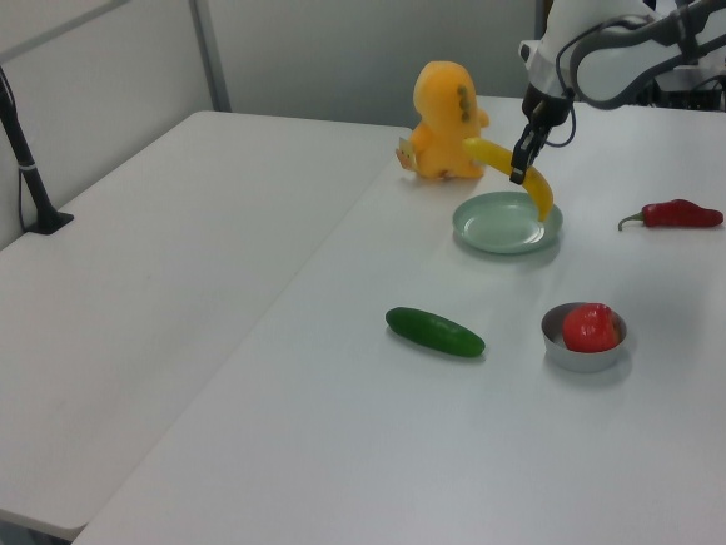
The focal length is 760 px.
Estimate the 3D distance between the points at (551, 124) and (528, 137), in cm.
3.9
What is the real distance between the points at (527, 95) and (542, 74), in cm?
5.7
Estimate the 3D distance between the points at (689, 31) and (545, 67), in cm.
24.2
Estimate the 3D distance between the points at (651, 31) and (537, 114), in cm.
25.8
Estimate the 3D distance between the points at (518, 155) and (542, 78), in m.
0.132
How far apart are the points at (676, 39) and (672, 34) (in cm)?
0.8
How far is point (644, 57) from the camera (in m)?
0.969
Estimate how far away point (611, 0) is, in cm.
104.6
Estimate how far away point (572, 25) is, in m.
1.072
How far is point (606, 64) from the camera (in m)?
0.989
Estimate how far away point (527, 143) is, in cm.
120.4
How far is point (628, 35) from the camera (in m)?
0.977
